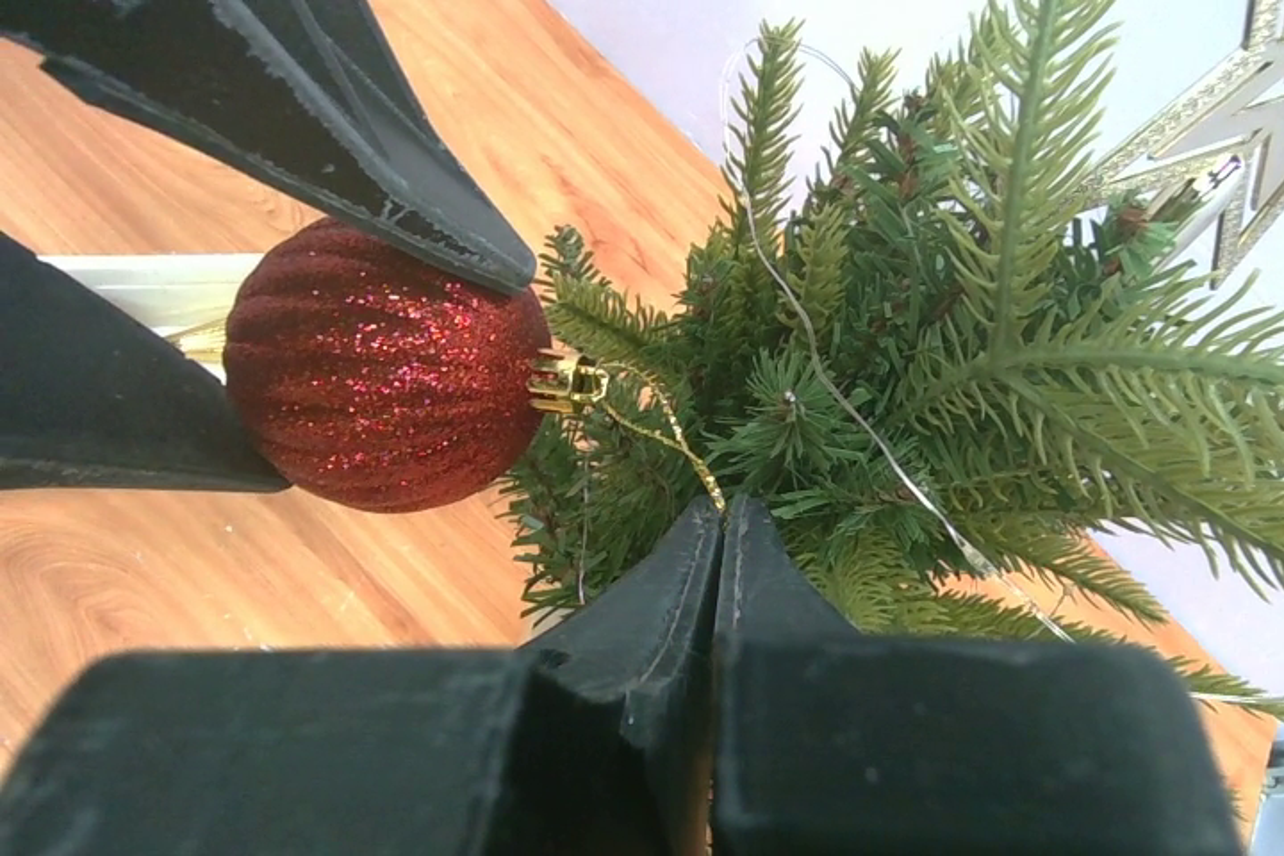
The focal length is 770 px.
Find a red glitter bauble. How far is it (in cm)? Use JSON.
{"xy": [380, 355], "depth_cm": 12.6}
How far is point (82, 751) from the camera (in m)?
0.032
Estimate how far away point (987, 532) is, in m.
0.158
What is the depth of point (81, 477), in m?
0.113
